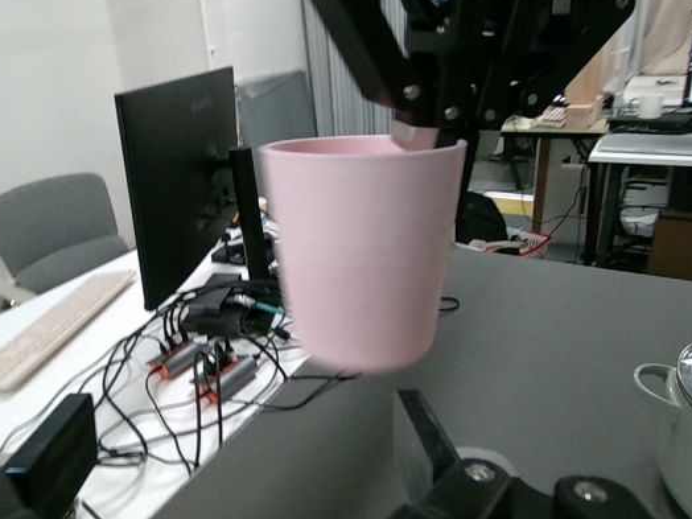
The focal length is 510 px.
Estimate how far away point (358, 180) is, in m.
0.197
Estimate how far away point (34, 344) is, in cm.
96.0
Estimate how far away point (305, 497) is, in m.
0.593
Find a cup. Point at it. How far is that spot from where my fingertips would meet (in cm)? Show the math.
Where the fingertips would meet: at (246, 423), depth ≈ 16.4 cm
Cup: at (361, 251), depth ≈ 20.7 cm
Ahead = object depth - fingertip depth = 20.7 - 16.4 = 4.3 cm
Right of the fingertips ≈ 4.3 cm
Down from the fingertips ≈ -5.4 cm
Distance = √(ahead² + right² + down²) = √(4.3² + 4.3² + (-5.4)²) = 8.1 cm
